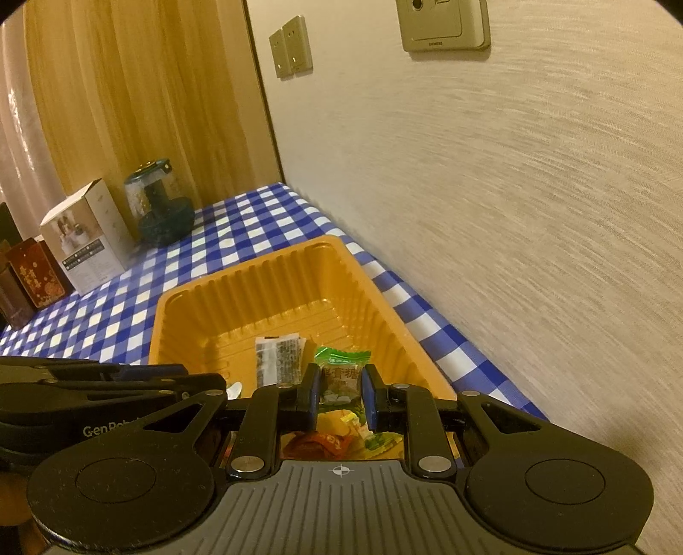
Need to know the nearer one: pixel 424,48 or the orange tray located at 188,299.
Pixel 424,48
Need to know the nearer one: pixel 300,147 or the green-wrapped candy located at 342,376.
The green-wrapped candy located at 342,376
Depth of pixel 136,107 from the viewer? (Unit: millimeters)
Approximately 484 mm
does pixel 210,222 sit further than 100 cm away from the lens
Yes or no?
No
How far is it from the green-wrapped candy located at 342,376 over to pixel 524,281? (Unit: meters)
Approximately 0.150 m
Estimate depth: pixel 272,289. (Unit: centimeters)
Approximately 34.8 cm
